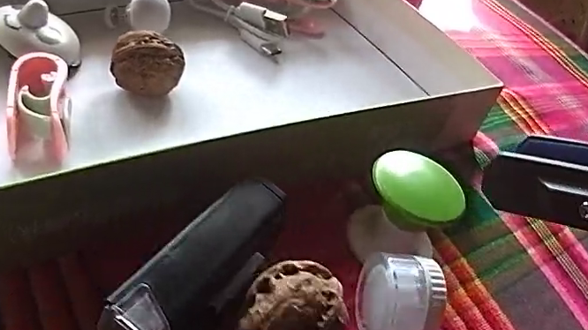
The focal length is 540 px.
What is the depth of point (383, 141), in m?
0.203
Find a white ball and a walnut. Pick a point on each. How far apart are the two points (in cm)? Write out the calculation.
White ball: at (150, 13), depth ≈ 23.3 cm
Walnut: at (145, 64), depth ≈ 20.4 cm
Offset across the image ≈ 3.4 cm
Depth offset = 23.3 - 20.4 = 2.9 cm
Distance = √(offset across the image² + depth offset²) = √(3.4² + 2.9²) = 4.5 cm
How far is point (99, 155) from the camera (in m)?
0.193
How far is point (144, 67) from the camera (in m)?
0.203
